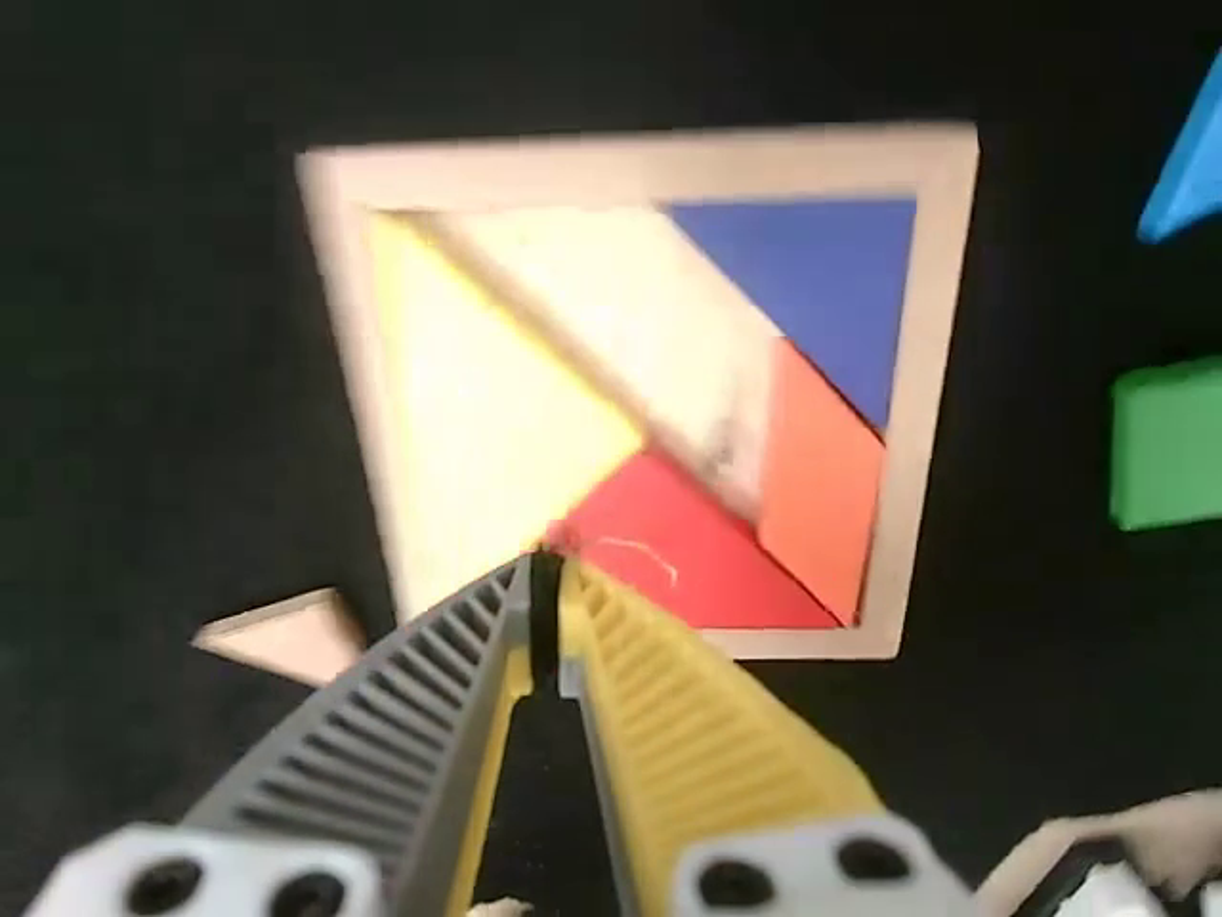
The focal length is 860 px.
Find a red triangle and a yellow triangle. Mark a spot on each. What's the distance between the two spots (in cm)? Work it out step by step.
Red triangle: pixel (671, 562), depth ≈ 20.8 cm
Yellow triangle: pixel (476, 421), depth ≈ 19.4 cm
Offset across the image ≈ 5.6 cm
Depth offset = 20.8 - 19.4 = 1.4 cm
Total distance = √(offset across the image² + depth offset²) = √(5.6² + 1.4²) = 5.8 cm
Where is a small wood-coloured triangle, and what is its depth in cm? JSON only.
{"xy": [287, 631], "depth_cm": 21.9}
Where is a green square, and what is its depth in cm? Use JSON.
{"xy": [1169, 444], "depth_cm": 18.7}
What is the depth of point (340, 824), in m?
0.081
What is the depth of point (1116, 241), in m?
0.172
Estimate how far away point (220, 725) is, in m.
0.236
